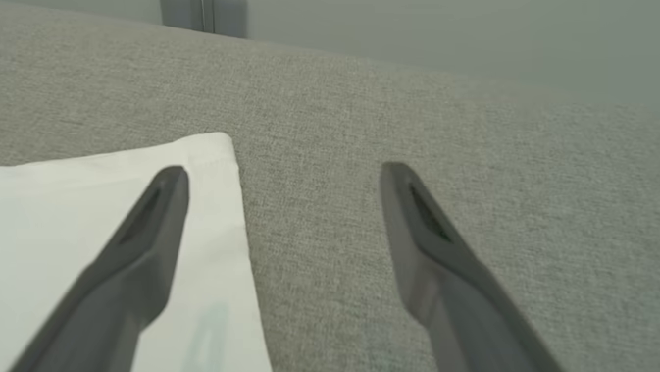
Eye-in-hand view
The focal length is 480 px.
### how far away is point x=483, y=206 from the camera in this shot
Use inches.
About 8.2 in.

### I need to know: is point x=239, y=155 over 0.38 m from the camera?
Nope.

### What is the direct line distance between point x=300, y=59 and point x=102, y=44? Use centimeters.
About 11.5 cm.

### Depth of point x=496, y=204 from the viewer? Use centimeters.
About 21.0 cm.

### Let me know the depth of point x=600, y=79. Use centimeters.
About 57.1 cm.

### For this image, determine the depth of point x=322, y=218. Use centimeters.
About 18.9 cm.

